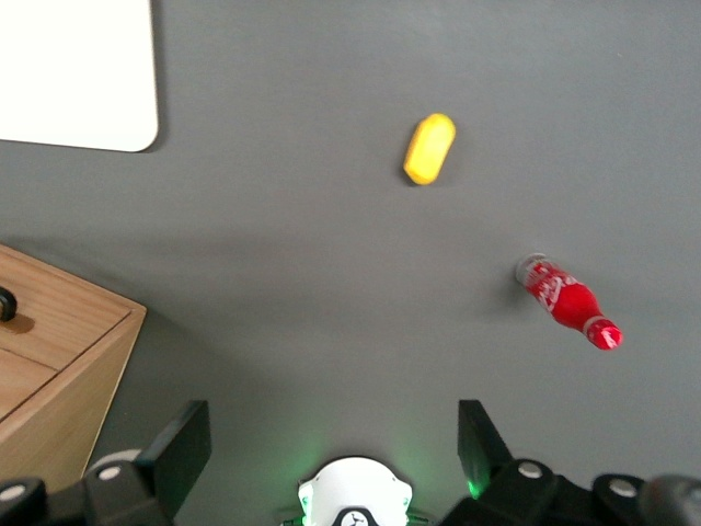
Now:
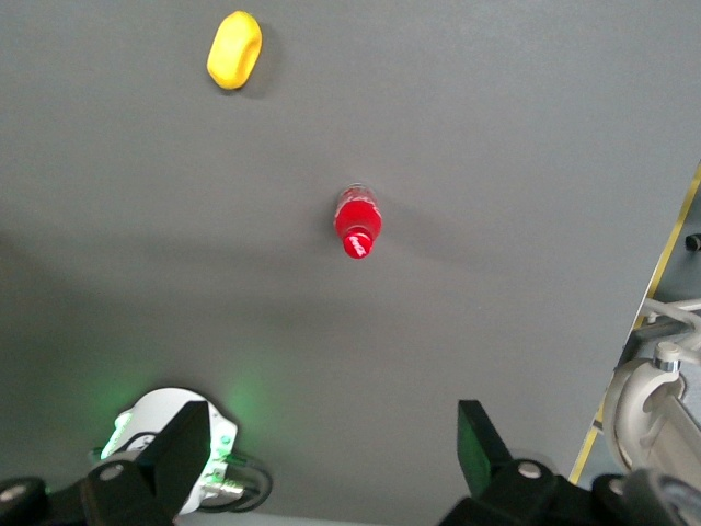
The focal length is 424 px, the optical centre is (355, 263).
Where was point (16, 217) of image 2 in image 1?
[210, 315]
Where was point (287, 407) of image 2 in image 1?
[459, 463]
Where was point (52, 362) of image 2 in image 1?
[236, 441]
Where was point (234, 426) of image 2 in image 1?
[409, 487]
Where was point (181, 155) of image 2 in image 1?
[367, 245]
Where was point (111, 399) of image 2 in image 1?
[291, 470]
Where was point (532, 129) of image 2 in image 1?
out of view
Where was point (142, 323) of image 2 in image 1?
[324, 400]
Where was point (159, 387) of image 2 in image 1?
[338, 457]
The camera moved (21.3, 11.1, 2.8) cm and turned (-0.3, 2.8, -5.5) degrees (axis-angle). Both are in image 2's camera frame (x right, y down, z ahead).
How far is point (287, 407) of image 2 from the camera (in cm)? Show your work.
In image 1: (459, 463)
Lens distortion: small
With the camera's turn undone = (459, 463) rotated by (0.3, -2.8, 5.5) degrees = (418, 466)
Disparity in x = 418 - 287 = 131 px
Pixels from centre = 418 - 355 = 63 px
Depth = (focal length · move right - pixels from centre · move ahead) / disparity = (424 · 21.3 - 63 · 2.8) / 131 = (9031.2 - 176.4) / 131 = 8854.8 / 131 = 67.6 cm
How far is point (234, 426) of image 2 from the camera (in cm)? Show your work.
In image 1: (409, 487)
Lens distortion: small
With the camera's turn undone = (409, 487) rotated by (0.3, -2.8, 5.5) degrees = (367, 486)
Disparity in x = 367 - 234 = 133 px
Pixels from centre = 367 - 355 = 12 px
Depth = (focal length · move right - pixels from centre · move ahead) / disparity = (424 · 21.3 - 12 · 2.8) / 133 = (9031.2 - 33.6) / 133 = 8997.6 / 133 = 67.7 cm
